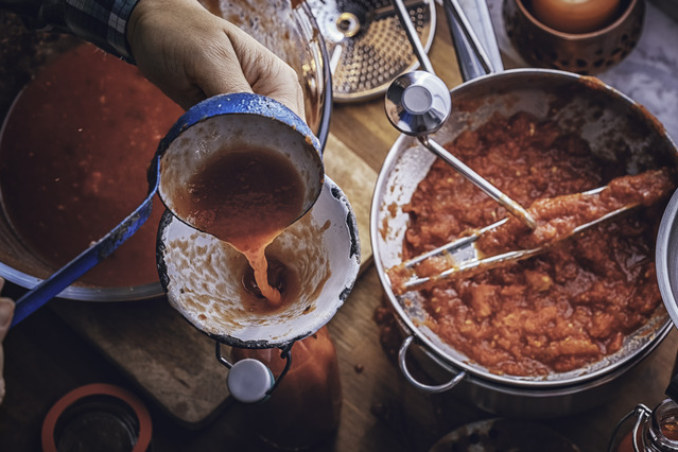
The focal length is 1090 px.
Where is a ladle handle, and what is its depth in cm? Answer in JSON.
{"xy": [85, 258], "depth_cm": 62.2}
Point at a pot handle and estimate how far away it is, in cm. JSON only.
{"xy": [417, 382], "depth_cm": 77.6}
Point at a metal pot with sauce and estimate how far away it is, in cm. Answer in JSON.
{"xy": [603, 145], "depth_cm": 86.2}
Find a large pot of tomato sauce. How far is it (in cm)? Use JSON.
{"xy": [552, 292], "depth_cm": 83.6}
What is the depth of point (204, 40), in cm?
72.4
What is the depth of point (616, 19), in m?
0.897
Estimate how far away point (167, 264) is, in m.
0.685
